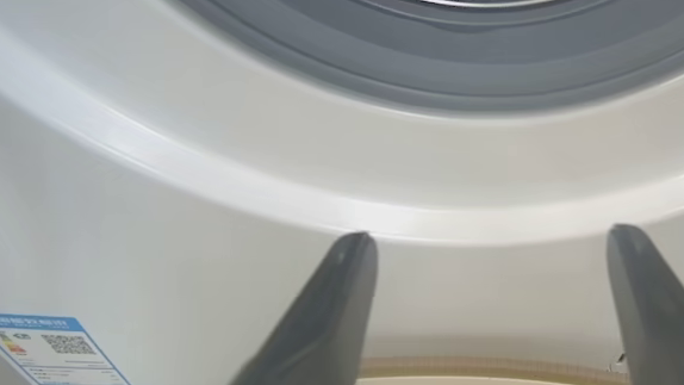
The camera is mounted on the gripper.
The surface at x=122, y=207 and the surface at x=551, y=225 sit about 22.2 centimetres from each other.
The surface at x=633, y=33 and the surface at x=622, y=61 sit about 1.3 centimetres from each other.
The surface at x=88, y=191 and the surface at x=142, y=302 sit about 11.1 centimetres from each other.
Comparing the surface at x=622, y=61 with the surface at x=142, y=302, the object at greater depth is the surface at x=142, y=302.
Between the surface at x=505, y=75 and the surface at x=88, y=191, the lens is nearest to the surface at x=505, y=75.
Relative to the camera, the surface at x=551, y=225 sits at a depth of 30.8 centimetres.
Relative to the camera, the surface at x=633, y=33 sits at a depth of 22.8 centimetres.
